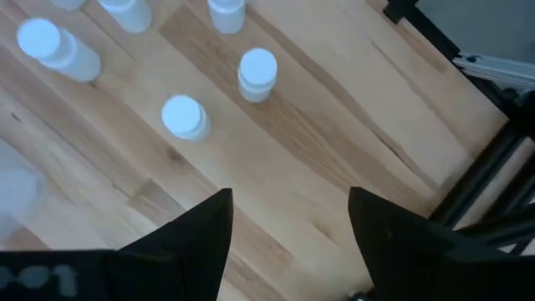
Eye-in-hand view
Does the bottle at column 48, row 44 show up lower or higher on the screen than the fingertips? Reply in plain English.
The bottle at column 48, row 44 is higher in the photo.
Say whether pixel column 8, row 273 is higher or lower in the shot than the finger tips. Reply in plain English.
Pixel column 8, row 273 is lower in the shot.
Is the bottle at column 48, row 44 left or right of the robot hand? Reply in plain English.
For alignment with the bottle at column 48, row 44, the direction of travel is left.
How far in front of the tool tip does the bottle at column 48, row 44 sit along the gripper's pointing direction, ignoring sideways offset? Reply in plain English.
The fingertips would come level with the bottle at column 48, row 44 after a forward move of 0.164 m.
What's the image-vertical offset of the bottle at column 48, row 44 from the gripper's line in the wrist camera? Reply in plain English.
Relative to where the jaws point in the wrist view, the bottle at column 48, row 44 is 0.065 m up.
